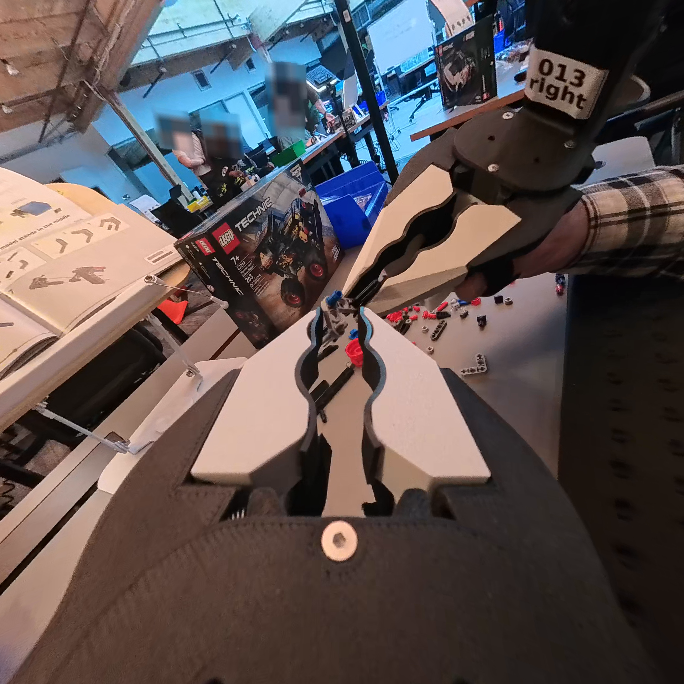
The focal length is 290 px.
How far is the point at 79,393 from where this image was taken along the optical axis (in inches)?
45.41

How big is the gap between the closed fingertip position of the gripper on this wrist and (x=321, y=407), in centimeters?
18.7

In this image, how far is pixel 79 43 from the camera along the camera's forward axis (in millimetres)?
4146

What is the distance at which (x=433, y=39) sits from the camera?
4.206m

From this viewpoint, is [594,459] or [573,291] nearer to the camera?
[594,459]

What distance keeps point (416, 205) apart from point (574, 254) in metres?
0.138

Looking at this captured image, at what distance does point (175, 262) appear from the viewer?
1.239ft

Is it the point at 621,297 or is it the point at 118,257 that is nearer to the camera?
the point at 621,297

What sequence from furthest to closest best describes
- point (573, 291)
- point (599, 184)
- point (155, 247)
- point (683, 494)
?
point (155, 247), point (573, 291), point (599, 184), point (683, 494)

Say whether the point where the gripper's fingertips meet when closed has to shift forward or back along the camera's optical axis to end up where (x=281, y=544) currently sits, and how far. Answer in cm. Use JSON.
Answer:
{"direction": "back", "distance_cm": 10.3}

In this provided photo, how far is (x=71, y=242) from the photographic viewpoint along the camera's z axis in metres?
0.347

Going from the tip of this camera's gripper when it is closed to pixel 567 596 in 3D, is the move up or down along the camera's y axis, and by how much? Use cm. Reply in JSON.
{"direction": "down", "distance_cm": 5.6}

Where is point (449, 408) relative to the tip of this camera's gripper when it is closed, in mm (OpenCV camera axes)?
(30, 34, -72)

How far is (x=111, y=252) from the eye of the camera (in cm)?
35.6

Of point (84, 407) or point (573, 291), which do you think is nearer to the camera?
point (573, 291)

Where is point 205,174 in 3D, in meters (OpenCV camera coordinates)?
(-1.394, -1.712, 2.937)

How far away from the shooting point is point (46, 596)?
0.298 metres

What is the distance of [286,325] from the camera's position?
442 millimetres

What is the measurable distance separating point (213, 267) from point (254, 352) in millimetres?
156

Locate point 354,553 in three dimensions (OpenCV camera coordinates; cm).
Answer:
(0.2, 3.5, 4.8)

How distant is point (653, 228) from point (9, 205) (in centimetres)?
65.6

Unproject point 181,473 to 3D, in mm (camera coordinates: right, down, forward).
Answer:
(-36, 29, 64)

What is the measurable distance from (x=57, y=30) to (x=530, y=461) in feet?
22.484

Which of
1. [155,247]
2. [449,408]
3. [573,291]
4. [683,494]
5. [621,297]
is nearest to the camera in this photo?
[449,408]

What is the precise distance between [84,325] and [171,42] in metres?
7.453

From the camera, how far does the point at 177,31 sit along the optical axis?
4.946 meters

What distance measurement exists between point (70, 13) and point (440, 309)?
6.549 meters
